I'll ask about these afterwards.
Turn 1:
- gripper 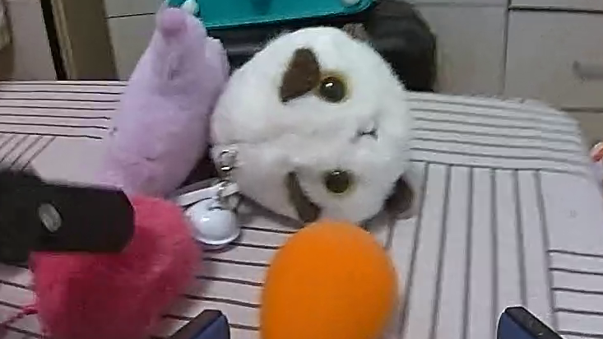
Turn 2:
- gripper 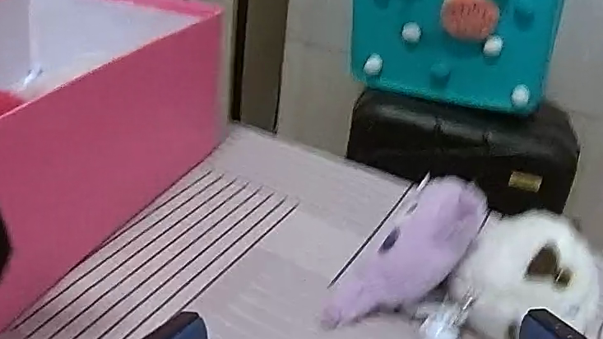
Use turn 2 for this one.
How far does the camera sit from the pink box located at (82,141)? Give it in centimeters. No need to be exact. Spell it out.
Thirty centimetres.

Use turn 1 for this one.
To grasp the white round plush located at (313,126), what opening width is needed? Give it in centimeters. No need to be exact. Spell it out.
Seven centimetres.

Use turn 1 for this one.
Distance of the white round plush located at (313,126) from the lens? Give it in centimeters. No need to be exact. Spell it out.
Twenty centimetres.

